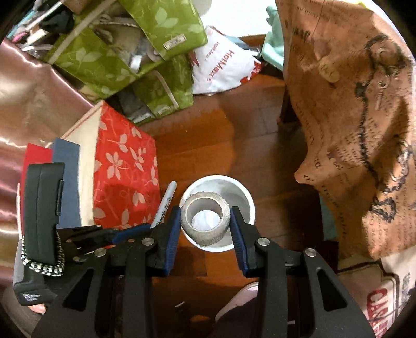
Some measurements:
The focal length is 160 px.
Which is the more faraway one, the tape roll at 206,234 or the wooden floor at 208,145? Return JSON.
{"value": "wooden floor"}
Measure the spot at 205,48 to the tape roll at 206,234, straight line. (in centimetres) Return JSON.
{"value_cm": 67.3}
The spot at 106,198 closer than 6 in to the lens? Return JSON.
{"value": false}
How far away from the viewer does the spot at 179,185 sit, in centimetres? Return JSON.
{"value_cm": 61.4}
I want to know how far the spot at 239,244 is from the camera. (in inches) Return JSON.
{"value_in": 3.2}
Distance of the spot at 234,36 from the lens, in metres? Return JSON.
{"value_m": 0.640}
